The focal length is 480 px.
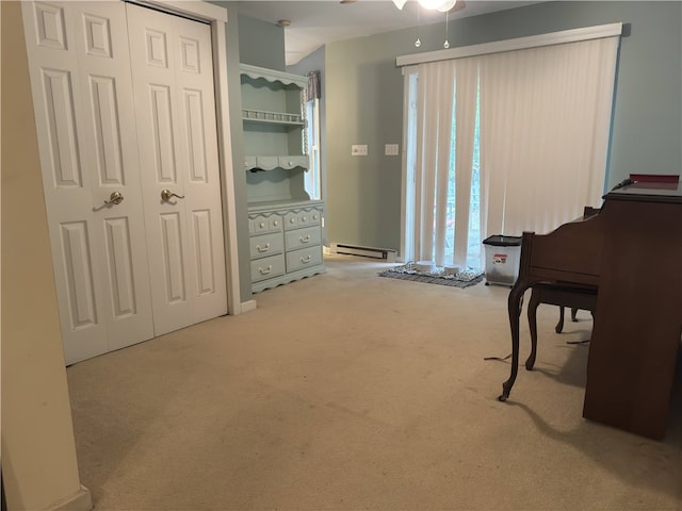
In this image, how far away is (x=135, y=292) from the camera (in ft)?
9.77

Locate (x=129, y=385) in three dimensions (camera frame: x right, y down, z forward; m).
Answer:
(-1.08, 0.67, 2.44)

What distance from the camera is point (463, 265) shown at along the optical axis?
4.81 metres

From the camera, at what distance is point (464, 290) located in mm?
4156

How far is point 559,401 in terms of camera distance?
7.26 feet

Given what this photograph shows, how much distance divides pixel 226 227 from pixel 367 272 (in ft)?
6.04

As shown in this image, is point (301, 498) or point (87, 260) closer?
point (301, 498)

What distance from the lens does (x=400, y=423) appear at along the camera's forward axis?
2.05 metres

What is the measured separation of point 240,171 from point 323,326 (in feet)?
4.24

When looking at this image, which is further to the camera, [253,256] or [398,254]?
[398,254]

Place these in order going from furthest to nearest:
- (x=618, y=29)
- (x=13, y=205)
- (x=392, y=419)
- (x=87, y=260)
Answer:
1. (x=618, y=29)
2. (x=87, y=260)
3. (x=392, y=419)
4. (x=13, y=205)

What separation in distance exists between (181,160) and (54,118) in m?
0.78

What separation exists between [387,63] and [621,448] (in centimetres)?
426

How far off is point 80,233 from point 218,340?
1.03 meters

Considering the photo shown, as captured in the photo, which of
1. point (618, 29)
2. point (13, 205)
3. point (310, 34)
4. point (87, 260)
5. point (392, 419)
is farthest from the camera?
point (310, 34)

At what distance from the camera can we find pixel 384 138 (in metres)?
5.20

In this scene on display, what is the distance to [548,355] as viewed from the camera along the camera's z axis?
2.75 meters

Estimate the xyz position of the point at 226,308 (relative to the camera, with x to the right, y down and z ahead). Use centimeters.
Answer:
(-86, 40, 358)

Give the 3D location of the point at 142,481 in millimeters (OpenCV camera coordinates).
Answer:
(-710, 809, 1702)

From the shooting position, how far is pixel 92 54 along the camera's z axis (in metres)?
2.61

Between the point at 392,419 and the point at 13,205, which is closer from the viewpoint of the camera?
the point at 13,205

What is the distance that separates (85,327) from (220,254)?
103cm

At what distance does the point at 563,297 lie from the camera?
2.27 m
